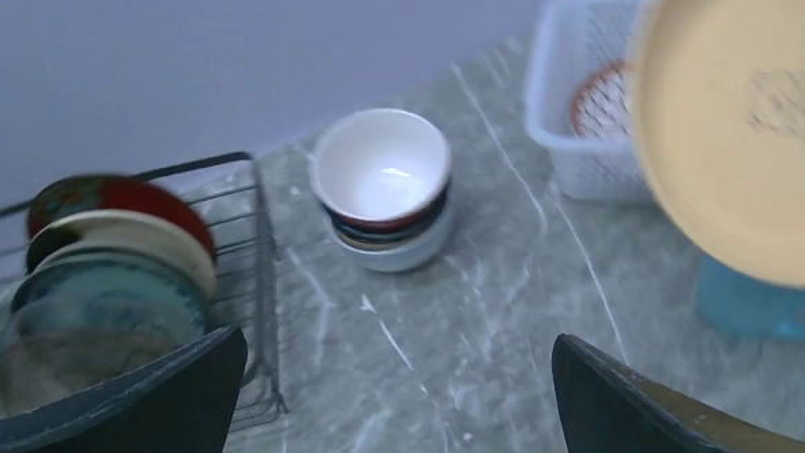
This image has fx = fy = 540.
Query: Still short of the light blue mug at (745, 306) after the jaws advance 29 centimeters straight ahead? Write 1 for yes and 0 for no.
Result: 0
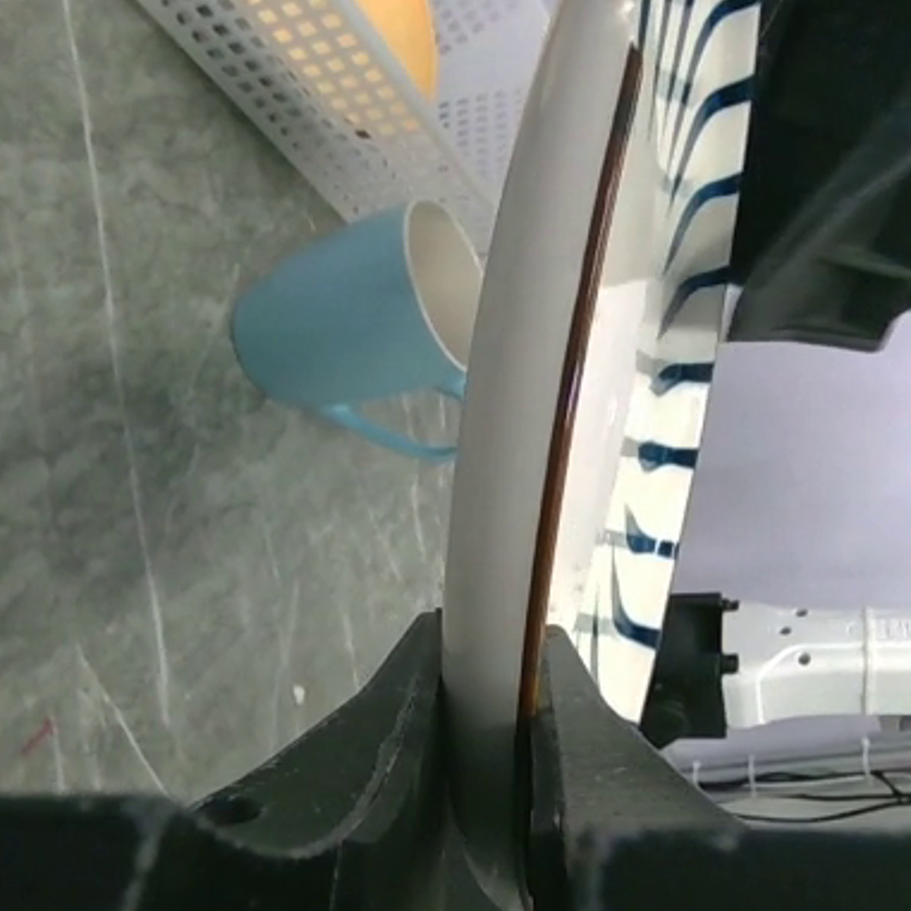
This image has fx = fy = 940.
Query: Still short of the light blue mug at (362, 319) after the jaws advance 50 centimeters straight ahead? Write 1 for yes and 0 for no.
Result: 0
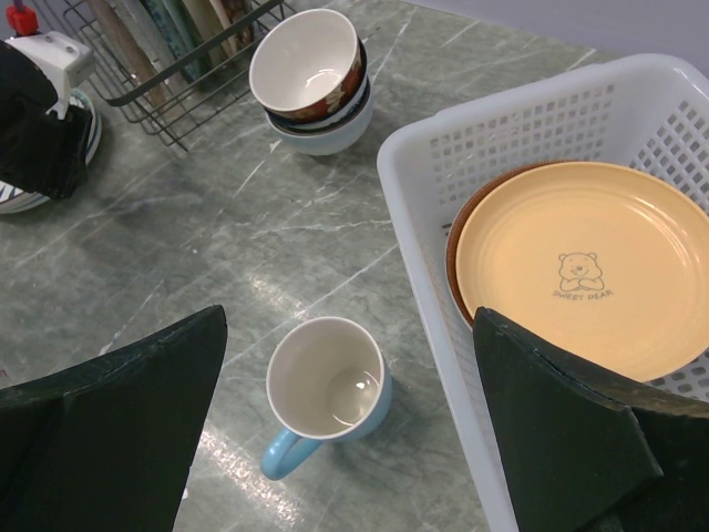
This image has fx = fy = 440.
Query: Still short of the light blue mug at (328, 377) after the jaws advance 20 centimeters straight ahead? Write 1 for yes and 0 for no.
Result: 0
